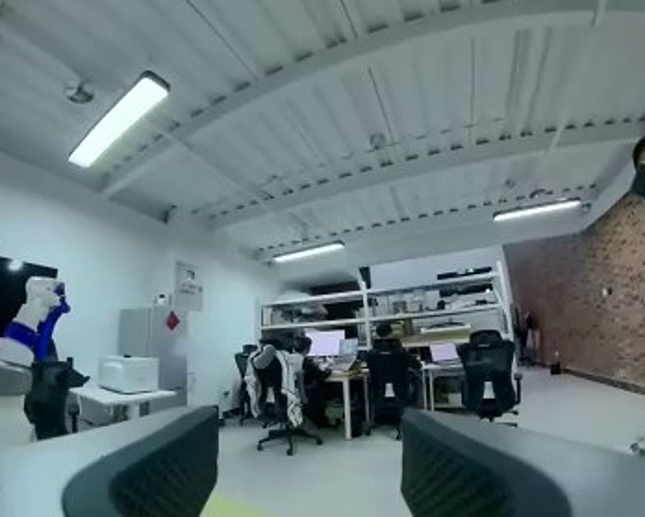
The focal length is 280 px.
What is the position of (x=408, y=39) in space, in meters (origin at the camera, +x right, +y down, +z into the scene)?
(0.513, -1.280, 1.395)

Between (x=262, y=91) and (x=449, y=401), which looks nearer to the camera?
(x=262, y=91)

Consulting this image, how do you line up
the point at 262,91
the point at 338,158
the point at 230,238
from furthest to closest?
the point at 230,238
the point at 338,158
the point at 262,91

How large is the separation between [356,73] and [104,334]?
3228mm

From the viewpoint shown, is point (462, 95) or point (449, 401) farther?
point (449, 401)

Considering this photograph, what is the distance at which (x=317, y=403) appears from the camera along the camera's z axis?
3105mm

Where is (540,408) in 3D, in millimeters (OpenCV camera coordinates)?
(2760, 1827, 2761)

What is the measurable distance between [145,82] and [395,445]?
3.54 m

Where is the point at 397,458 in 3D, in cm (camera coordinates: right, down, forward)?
(69.1, 176.8, 212.1)

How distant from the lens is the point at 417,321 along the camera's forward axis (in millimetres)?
4095

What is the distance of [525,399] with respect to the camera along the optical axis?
3.26 metres

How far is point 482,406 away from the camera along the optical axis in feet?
7.12

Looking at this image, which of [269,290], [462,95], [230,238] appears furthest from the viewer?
[269,290]

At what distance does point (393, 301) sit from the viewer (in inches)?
161.90

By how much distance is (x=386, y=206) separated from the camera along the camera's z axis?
3.74m

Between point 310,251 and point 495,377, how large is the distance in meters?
2.76

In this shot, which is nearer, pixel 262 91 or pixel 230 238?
pixel 262 91

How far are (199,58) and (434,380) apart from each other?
13.851 ft

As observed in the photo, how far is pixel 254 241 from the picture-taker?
458.7 cm

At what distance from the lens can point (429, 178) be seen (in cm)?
314.2

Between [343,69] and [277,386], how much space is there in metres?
2.71

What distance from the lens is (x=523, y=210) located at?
2.94 meters

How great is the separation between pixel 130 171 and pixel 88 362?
1881mm
